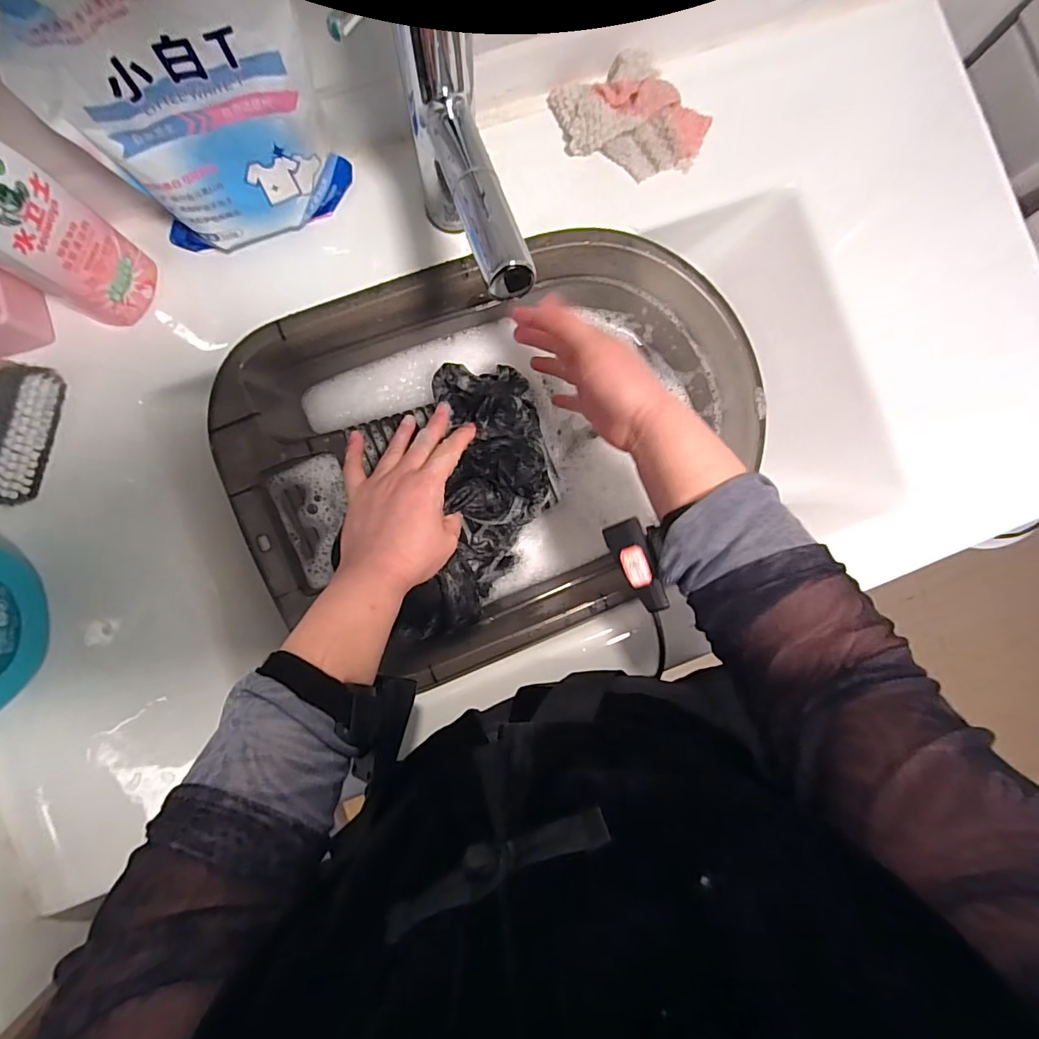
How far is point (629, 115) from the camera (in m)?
0.403
